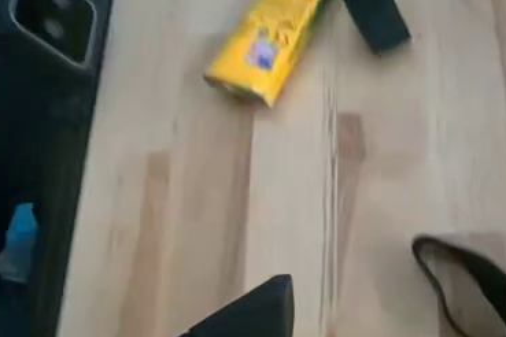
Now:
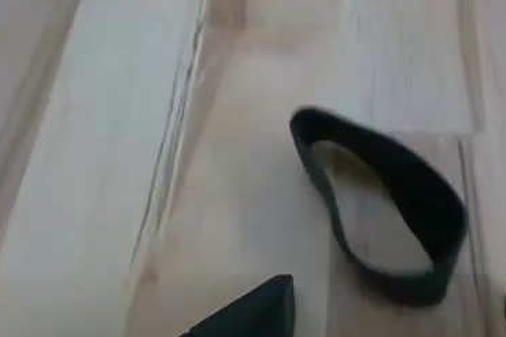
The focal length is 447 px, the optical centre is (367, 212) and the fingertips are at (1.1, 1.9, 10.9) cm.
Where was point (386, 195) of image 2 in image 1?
[472, 280]
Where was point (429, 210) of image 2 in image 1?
[501, 293]
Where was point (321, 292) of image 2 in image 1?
out of view
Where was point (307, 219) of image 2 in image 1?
[424, 301]
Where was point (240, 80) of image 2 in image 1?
[367, 200]
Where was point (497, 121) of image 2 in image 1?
out of view
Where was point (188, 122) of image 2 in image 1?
[337, 234]
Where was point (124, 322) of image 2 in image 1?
out of view
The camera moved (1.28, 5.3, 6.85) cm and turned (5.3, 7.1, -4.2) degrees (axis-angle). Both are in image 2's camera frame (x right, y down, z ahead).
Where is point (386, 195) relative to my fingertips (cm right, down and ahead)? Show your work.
Match in image 1: (472, 280)
Lens distortion: small
With the camera's turn undone = (472, 280) rotated by (-5.3, -7.1, 4.2) degrees = (410, 327)
Disparity in y = 327 - 195 = 132 px
Pixels from centre = 327 - 212 = 115 px
Depth = (focal length * move down - pixels from centre * move ahead) / disparity = (447 * 5.3 - 115 * 6.85) / 132 = (2369.1 - 787.75) / 132 = 1581.35 / 132 = 12.0 cm
Right of the camera = (x - centre x) * depth / focal length = (386 - 367) * 12.0 / 447 = 0.5 cm
Down from the camera = (y - centre y) * depth / focal length = (195 - 212) * 12.0 / 447 = -0.5 cm
From the fingertips = (right, down, depth) - fingertips = (0.5, -0.5, 12.0) - (1.1, 1.9, 10.9) = (-0.6, -2.4, 1.1) cm
Between the fingers? no
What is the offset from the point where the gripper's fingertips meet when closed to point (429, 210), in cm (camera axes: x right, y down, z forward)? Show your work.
Match in image 1: (501, 293)
Lens distortion: small
With the camera's turn undone = (501, 293) rotated by (-5.3, -7.1, 4.2) degrees = (437, 341)
Disparity in y = 341 - 210 = 131 px
Pixels from centre = 341 - 212 = 129 px
Depth = (focal length * move down - pixels from centre * move ahead) / disparity = (447 * 5.3 - 129 * 6.85) / 131 = (2369.1 - 883.65) / 131 = 1485.45 / 131 = 11.3 cm
Right of the camera = (x - centre x) * depth / focal length = (429 - 367) * 11.3 / 447 = 1.6 cm
Down from the camera = (y - centre y) * depth / focal length = (210 - 212) * 11.3 / 447 = -0.1 cm
From the fingertips = (right, down, depth) - fingertips = (1.6, -0.1, 11.3) - (1.1, 1.9, 10.9) = (0.5, -2.0, 0.4) cm
Between the fingers? maybe
